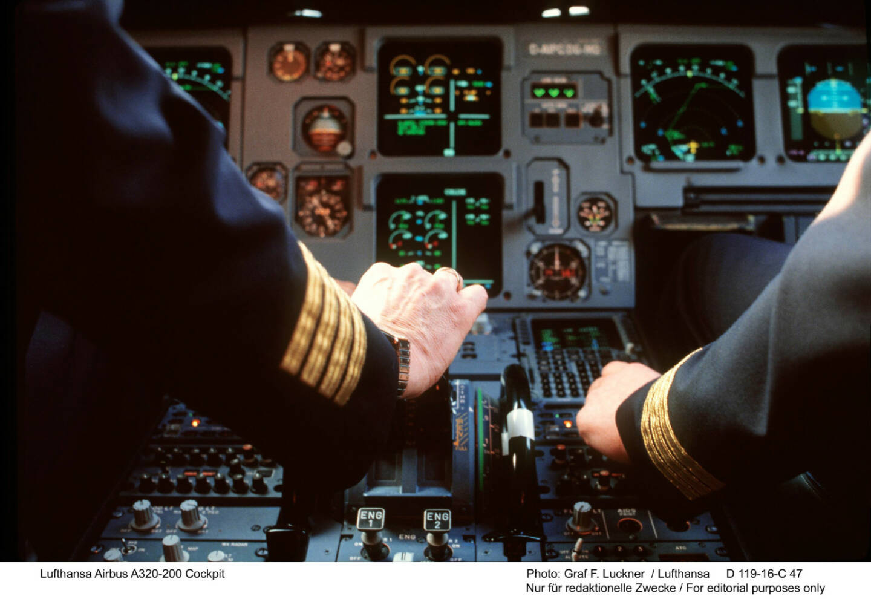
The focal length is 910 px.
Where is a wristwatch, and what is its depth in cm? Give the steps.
Location: (401, 360)
Opposite edges: (398, 337), (401, 396)
Size in the image = sqrt((401 - 398)**2 + (396 - 337)**2) = 59 px
Physical size ~ 4.3 cm
Depth = focal length * physical size / size in the image = 910 * 4.3 / 59 = 66.3 cm
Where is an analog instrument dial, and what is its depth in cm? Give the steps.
Location: (322, 204)
Opposite edges: (322, 176), (322, 237)
Size in the image = 237 - 176 = 61 px
Physical size ~ 8.0 cm
Depth = focal length * physical size / size in the image = 910 * 8.0 / 61 = 119.3 cm
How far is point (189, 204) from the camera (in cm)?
51.8
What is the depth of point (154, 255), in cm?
52.1
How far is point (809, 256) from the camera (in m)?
0.592
